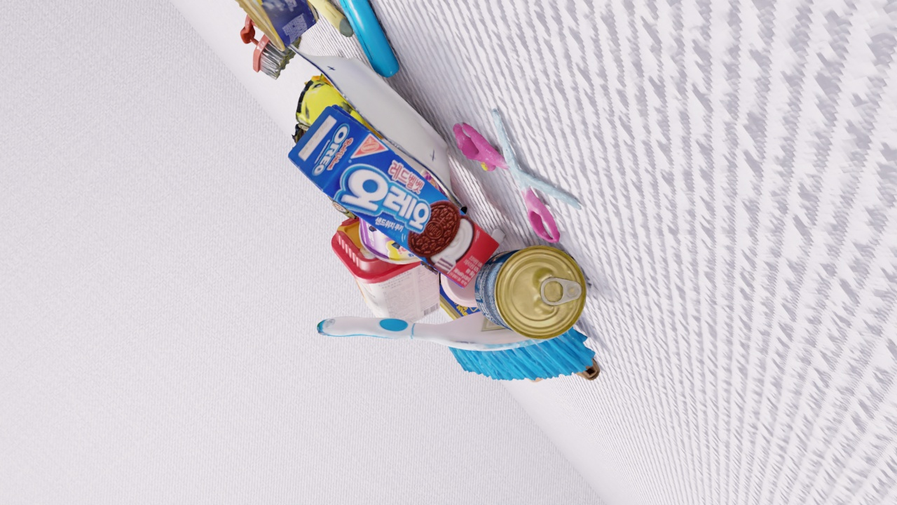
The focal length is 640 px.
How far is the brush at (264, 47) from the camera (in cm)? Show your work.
Edge pixels: (240, 32), (285, 67)
True span across the line of sight ≈ 7.4 cm
Span in the image = √((285 − 240)² + (67 − 32)²) = 57 px
Depth = focal length × true span / span in the image = 640 × 7.4 / 57 = 83.1 cm
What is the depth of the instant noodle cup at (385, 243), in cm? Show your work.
Edge pixels: (412, 157), (389, 262)
True span across the line of sight ≈ 11.4 cm
Span in the image = √((412 − 389)² + (262 − 157)²) = 107 px
Depth = focal length × true span / span in the image = 640 × 11.4 / 107 = 68.2 cm
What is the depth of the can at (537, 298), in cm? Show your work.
Edge pixels: (475, 292), (586, 292)
True span across the line of sight ≈ 9.7 cm
Span in the image = 586 − 475 = 111 px
Depth = focal length × true span / span in the image = 640 × 9.7 / 111 = 55.9 cm
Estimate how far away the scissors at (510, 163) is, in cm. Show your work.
Edge pixels: (455, 123), (559, 241)
True span across the line of sight ≈ 11.3 cm
Span in the image = √((559 − 455)² + (241 − 123)²) = 157 px
Depth = focal length × true span / span in the image = 640 × 11.3 / 157 = 46.1 cm
